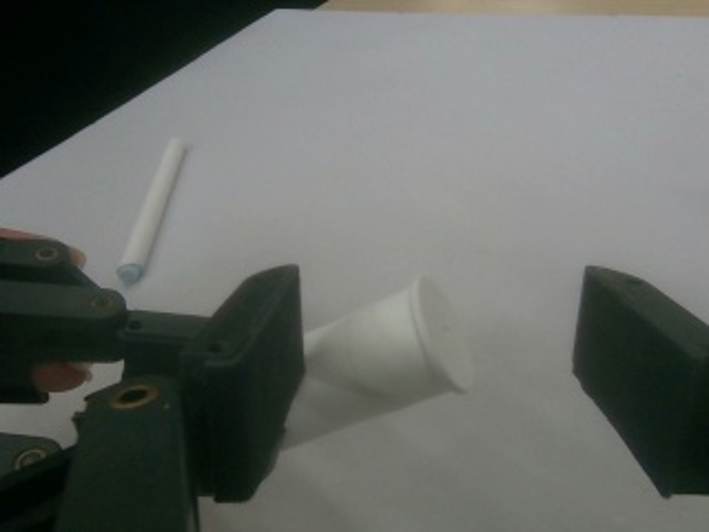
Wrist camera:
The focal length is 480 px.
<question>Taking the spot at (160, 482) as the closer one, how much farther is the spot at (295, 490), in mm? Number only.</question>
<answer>114</answer>
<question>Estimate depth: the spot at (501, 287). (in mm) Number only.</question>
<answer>195</answer>
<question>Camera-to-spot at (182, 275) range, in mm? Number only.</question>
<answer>271</answer>
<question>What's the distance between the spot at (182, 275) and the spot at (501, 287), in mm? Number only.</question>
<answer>171</answer>
